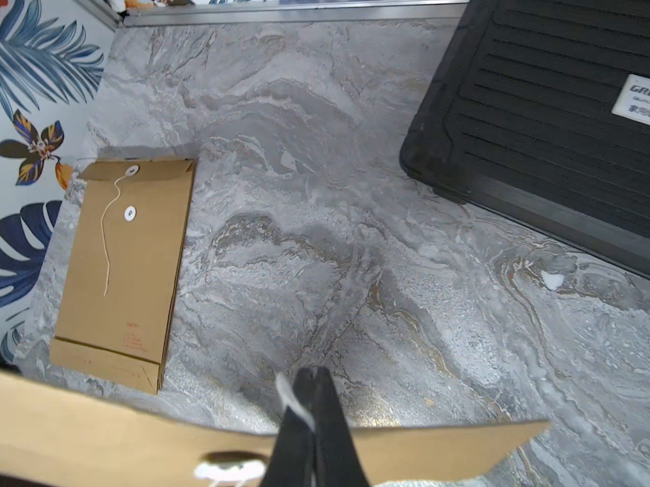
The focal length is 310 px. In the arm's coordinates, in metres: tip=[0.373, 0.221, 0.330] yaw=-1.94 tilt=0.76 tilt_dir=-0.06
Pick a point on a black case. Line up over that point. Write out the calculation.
Black case: at (609, 128)
Where the gripper would land: (387, 317)
Offset right in the image ≈ 0.221 m
Offset up in the image ≈ 0.170 m
Image right, in the arm's axes = (cos(yaw), sin(yaw)) = (cos(-1.94), sin(-1.94)) = (-0.361, -0.933)
Image up, in the arm's axes = (-sin(yaw), cos(yaw)) = (0.933, -0.361)
Move = offset right · image right + offset up · image up = 0.221 · (-0.361, -0.933) + 0.170 · (0.933, -0.361) = (0.079, -0.268) m
New position = tip + move = (0.373, 0.221) + (0.079, -0.268) = (0.452, -0.047) m
Length of the move = √(0.079² + (-0.268)²) = 0.279 m
Lined up to begin with (within 0.02 m)? 0.279 ≥ 0.02, so no
